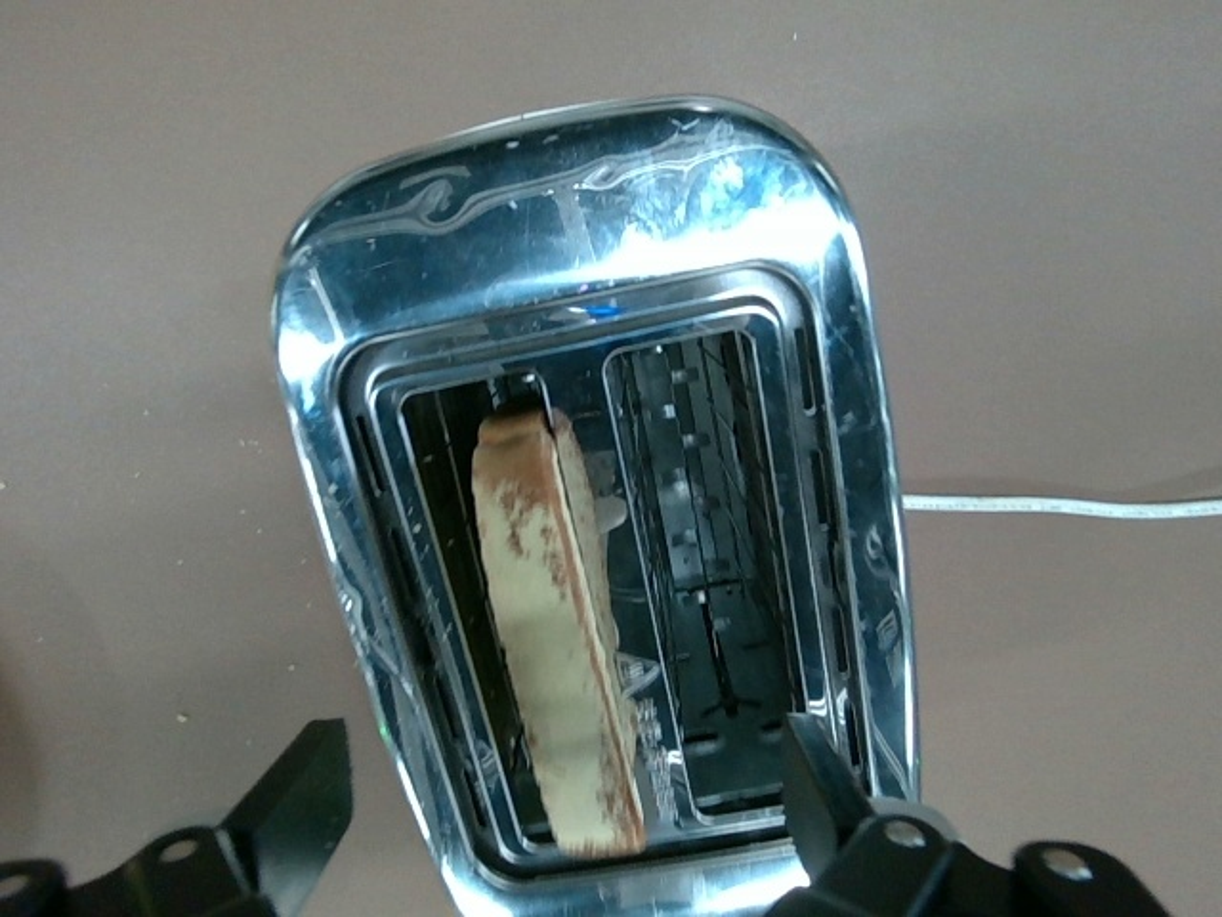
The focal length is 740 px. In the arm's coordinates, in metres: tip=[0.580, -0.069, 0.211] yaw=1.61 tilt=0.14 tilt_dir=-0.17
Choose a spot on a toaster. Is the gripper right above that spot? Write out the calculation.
Toaster: pixel (634, 268)
Where the gripper would land: (572, 688)
Error right in the image ~ 0.016 m
Error up in the image ~ 0.098 m
Image right, in the arm's axes = (cos(yaw), sin(yaw)) = (cos(1.61), sin(1.61)) = (-0.039, 0.999)
Image up, in the arm's axes = (-sin(yaw), cos(yaw)) = (-0.999, -0.039)
Move = error right * image right + error up * image up = 0.016 * (-0.039, 0.999) + 0.098 * (-0.999, -0.039) = (-0.099, 0.012) m
Goal = tip + move = (0.580, -0.069) + (-0.099, 0.012) = (0.481, -0.057) m
Length of the move = sqrt((-0.099)**2 + 0.012**2) = 0.100 m
Lined up (within 0.02 m)? 0.100 >= 0.02, so no
